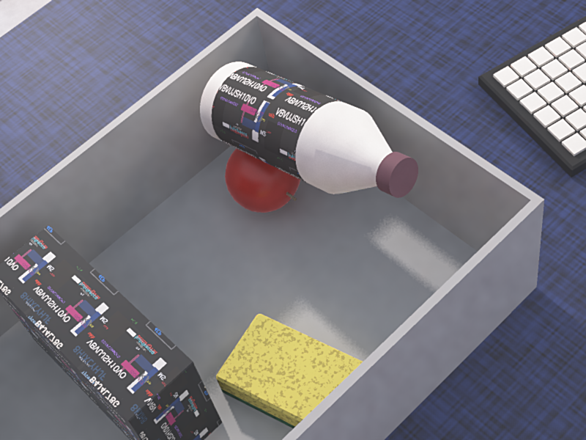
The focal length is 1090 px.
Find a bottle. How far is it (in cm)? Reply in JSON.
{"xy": [302, 132], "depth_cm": 79.1}
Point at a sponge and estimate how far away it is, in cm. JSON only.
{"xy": [283, 371], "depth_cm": 81.8}
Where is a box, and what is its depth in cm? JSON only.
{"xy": [105, 343], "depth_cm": 76.3}
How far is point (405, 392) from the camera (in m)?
0.78
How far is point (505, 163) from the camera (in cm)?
93.2
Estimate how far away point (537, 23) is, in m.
1.02
